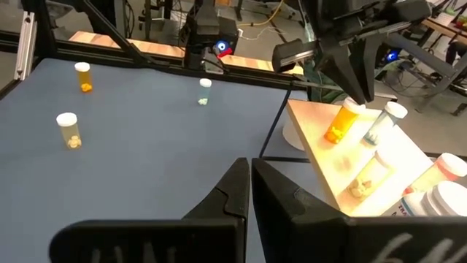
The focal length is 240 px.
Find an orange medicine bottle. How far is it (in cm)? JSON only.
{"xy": [351, 109], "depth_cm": 29.9}
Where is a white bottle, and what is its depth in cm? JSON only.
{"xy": [441, 201], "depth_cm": 17.1}
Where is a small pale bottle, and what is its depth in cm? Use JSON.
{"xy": [67, 119], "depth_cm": 37.3}
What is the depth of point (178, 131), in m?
0.50
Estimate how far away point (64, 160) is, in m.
0.39
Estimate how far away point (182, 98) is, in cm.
58.4
